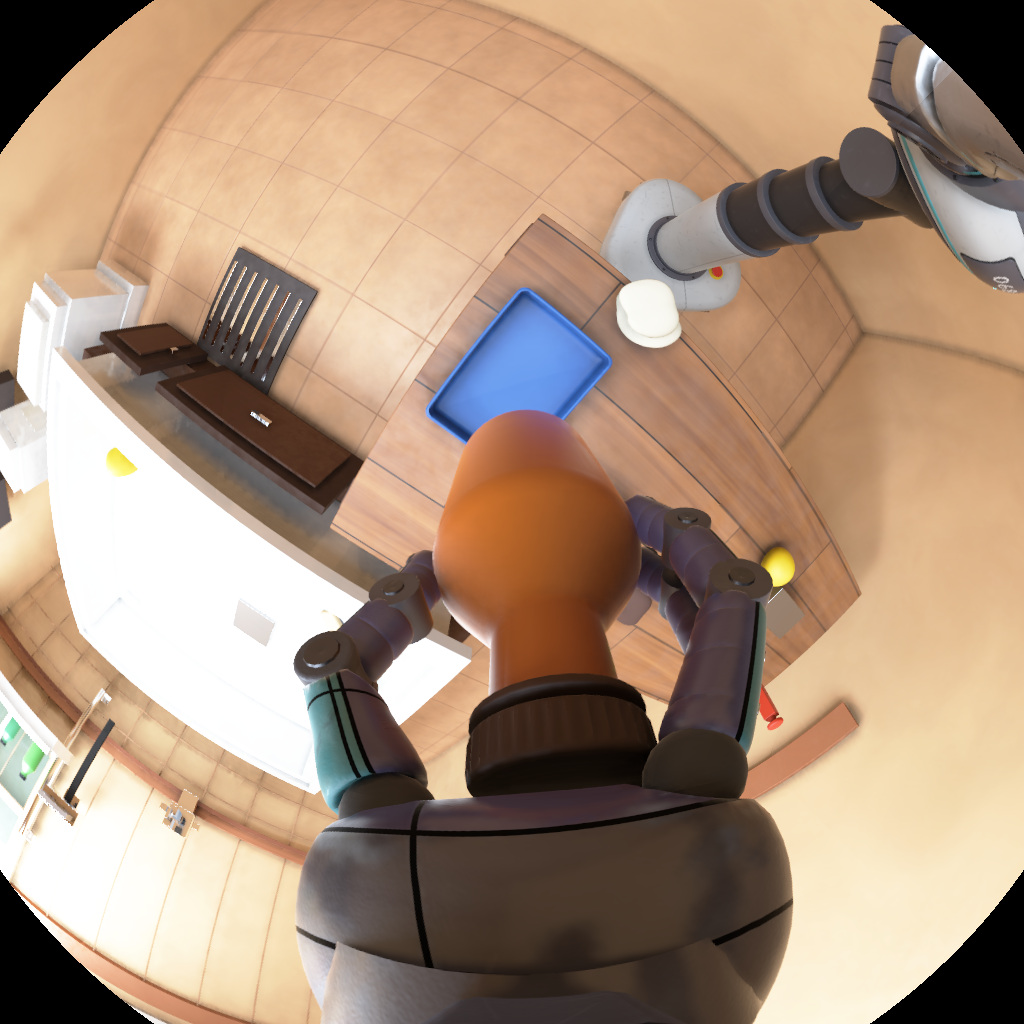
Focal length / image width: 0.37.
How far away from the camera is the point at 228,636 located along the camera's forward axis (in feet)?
4.768

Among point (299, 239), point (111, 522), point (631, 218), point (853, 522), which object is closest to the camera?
point (631, 218)

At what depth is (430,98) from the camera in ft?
2.234

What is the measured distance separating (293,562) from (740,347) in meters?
1.564

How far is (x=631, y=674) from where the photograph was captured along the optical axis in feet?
2.149

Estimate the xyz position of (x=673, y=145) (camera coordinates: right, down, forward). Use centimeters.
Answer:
(55.0, -124.8, 75.8)

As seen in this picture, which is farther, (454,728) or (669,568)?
(454,728)

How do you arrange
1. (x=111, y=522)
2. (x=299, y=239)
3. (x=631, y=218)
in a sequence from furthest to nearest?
(x=111, y=522) → (x=299, y=239) → (x=631, y=218)

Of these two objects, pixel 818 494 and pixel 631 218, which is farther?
pixel 818 494

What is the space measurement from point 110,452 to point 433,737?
7.688ft

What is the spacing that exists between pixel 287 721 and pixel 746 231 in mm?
2802

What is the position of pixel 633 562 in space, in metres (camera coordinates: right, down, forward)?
(0.027, 0.011, 0.080)

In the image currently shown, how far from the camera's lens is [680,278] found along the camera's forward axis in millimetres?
777

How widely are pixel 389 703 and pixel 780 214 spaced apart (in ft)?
5.191

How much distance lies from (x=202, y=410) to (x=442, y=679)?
3.537 feet

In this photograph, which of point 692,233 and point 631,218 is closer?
point 692,233

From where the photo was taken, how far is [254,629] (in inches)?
55.02

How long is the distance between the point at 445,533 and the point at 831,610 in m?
0.942

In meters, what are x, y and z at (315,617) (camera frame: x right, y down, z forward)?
(-0.811, 0.435, 1.368)

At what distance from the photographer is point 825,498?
0.963 metres

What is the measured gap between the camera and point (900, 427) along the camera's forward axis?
2.453 ft

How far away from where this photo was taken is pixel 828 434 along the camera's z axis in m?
1.048

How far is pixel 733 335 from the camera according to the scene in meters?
1.071
